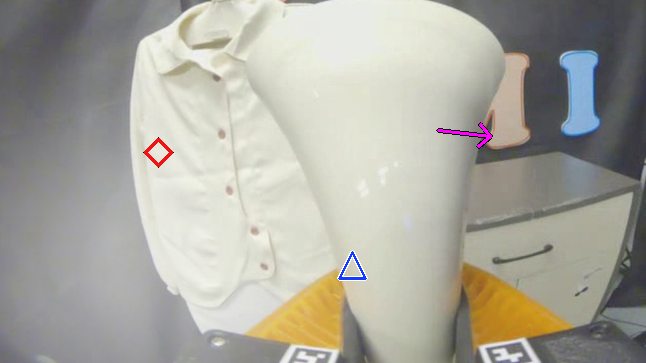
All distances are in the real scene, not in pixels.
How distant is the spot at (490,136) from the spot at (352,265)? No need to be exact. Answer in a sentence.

Going straight from the spot at (352,265) to the spot at (490,136) covers 896 millimeters.

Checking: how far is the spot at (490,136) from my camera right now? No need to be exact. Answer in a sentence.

In camera coordinates, the spot at (490,136) has a depth of 858 millimeters.

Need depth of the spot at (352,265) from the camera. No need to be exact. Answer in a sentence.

From where the picture was taken, the spot at (352,265) is about 111 millimeters away.

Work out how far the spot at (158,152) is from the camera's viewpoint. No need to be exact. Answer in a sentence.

The camera sees the spot at (158,152) at a depth of 564 millimeters.

